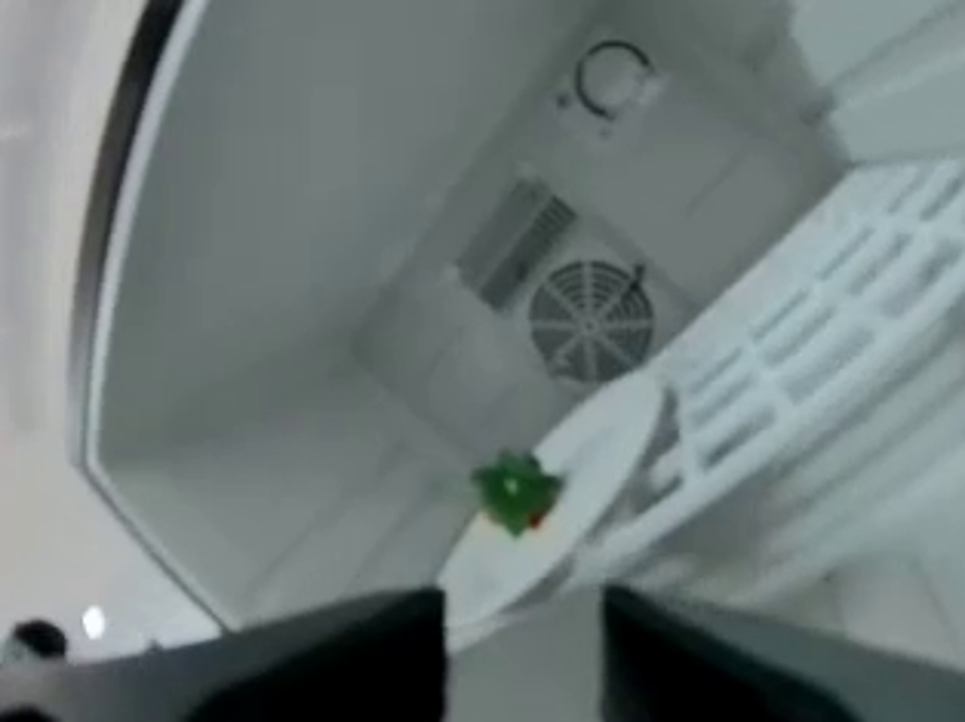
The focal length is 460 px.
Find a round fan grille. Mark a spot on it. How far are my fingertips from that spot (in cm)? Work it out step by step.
Where the fingertips would meet: pixel (488, 588), depth ≈ 10.7 cm
Round fan grille: pixel (588, 324), depth ≈ 28.9 cm
Ahead = object depth - fingertip depth = 28.9 - 10.7 = 18.2 cm
Right of the fingertips ≈ 5.2 cm
Down from the fingertips ≈ -8.3 cm
Straight-line distance = sqrt(ahead^2 + right^2 + down^2) = sqrt(18.2^2 + 5.2^2 + (-8.3)^2) = 20.7 cm
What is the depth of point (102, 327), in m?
0.145
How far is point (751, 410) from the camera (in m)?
0.133
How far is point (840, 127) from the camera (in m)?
0.176
